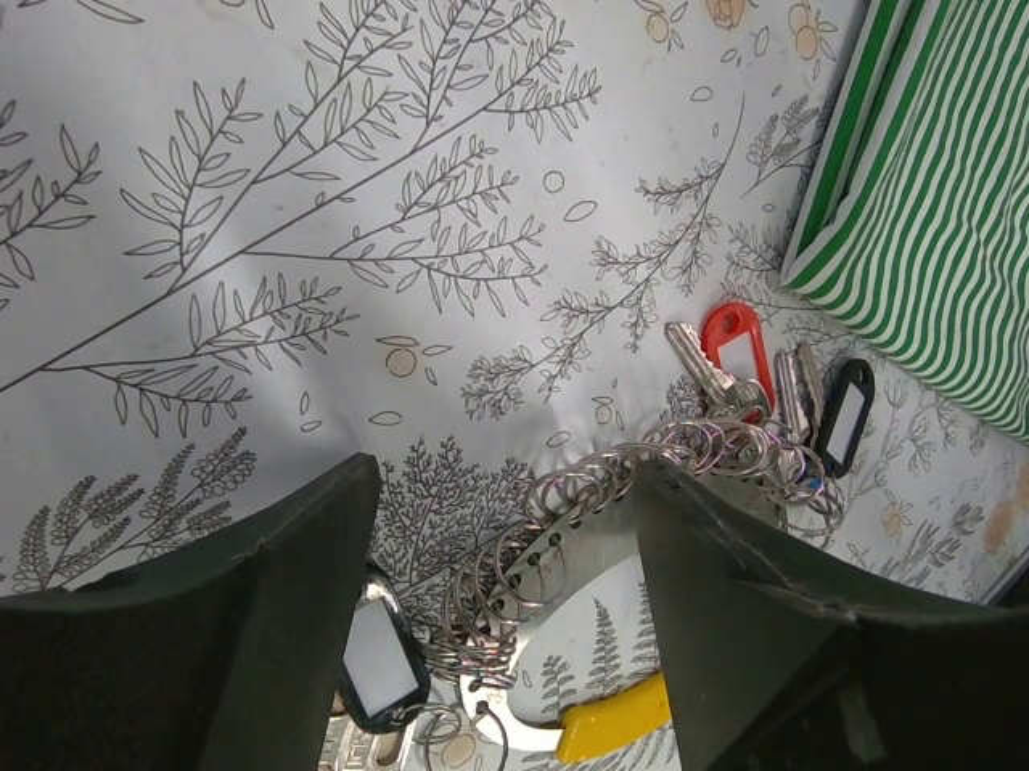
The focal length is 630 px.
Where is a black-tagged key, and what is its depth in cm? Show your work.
Position in the image: (848, 408)
Edge pixels: (826, 473), (864, 360)
Apparent span = √((864 − 826)² + (473 − 360)²) = 119 px
Physical span ≈ 4.7 cm
Distance = focal length × physical span / apparent span = 630 × 4.7 / 119 = 24.9 cm
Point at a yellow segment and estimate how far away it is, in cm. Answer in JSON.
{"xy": [602, 726], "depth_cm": 20.0}
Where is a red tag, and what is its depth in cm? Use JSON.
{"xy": [730, 338], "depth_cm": 20.1}
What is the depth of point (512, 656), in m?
0.18
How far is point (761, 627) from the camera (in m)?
0.07
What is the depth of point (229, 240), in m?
0.13
